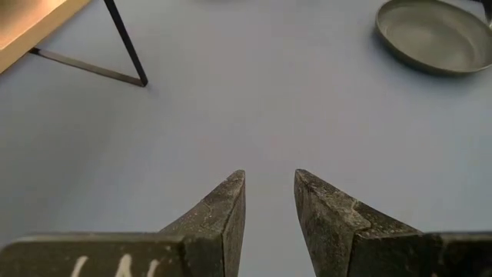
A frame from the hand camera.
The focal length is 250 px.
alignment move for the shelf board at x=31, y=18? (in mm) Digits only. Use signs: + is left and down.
+178, -80

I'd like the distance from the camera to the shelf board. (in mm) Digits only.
191

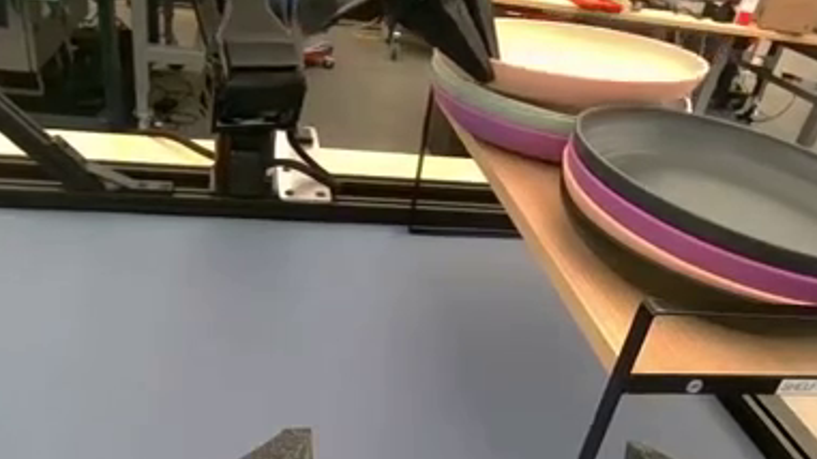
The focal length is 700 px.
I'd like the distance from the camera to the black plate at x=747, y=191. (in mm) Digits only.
411

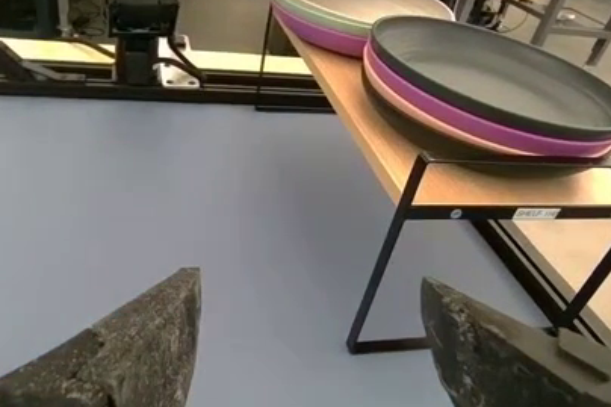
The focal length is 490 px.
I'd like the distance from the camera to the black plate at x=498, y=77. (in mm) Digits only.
409

